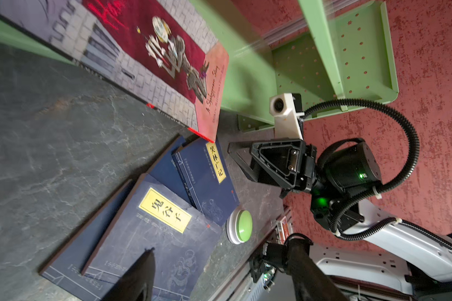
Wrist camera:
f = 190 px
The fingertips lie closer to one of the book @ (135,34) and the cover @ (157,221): the book.
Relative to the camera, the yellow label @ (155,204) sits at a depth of 280 mm.
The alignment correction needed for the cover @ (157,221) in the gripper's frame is 99 mm left and 127 mm down.
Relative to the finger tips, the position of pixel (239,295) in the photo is lower.
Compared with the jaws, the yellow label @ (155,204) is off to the left.
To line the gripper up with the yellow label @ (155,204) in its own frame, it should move 101 mm left and 104 mm down.
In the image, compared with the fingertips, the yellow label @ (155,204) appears higher.
